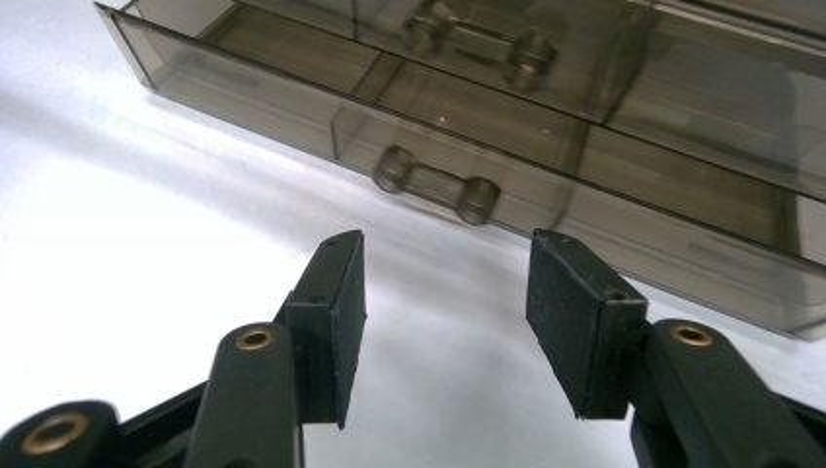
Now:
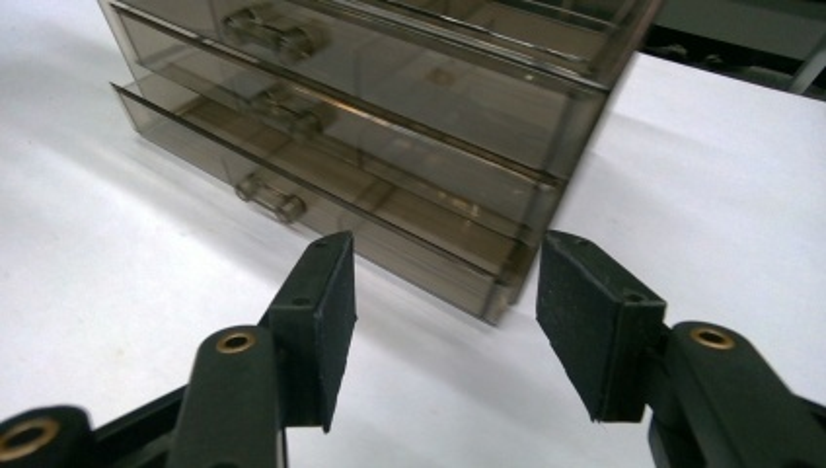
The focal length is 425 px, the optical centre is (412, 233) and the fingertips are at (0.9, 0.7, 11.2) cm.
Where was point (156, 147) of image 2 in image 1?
[187, 109]
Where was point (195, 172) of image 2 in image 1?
[269, 147]
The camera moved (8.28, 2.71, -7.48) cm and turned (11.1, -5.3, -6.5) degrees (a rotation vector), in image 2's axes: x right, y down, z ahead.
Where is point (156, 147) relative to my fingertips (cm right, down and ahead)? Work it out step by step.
Match in image 1: (187, 109)
Lens distortion: small
Without the rotation = (187, 109) rotated by (-11.1, 5.3, 6.5) degrees = (252, 177)
Disparity in x = 252 − 156 = 96 px
Pixels from centre = 252 − 412 = -160 px
Depth = (focal length × move right − pixels from centre × move ahead) / disparity = (425 × 8.28 − (-160) × (-7.48)) / 96 = (3519 − 1196.8) / 96 = 2322.2 / 96 = 24.2 cm
Right of the camera ≈ -14.7 cm
Down from the camera ≈ -5.0 cm
From the fingertips = (right, down, depth) − fingertips = (-14.7, -5.0, 24.2) − (0.9, 0.7, 11.2) = (-15.6, -5.7, 13.0) cm
Between the fingers? no
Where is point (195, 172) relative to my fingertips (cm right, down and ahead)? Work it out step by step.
Match in image 1: (269, 147)
Lens distortion: small
Without the rotation = (269, 147) rotated by (-11.1, 5.3, 6.5) degrees = (320, 219)
Disparity in x = 320 − 195 = 125 px
Pixels from centre = 320 − 412 = -92 px
Depth = (focal length × move right − pixels from centre × move ahead) / disparity = (425 × 8.28 − (-92) × (-7.48)) / 125 = (3519 − 688.16) / 125 = 2830.84 / 125 = 22.6 cm
Right of the camera = (x − centre x) × depth / focal length = (195 − 412) × 22.6 / 425 = -11.5 cm
Down from the camera = (y − centre y) × depth / focal length = (172 − 233) × 22.6 / 425 = -3.2 cm
From the fingertips = (right, down, depth) − fingertips = (-11.5, -3.2, 22.6) − (0.9, 0.7, 11.2) = (-12.4, -3.9, 11.4) cm
Between the fingers? no
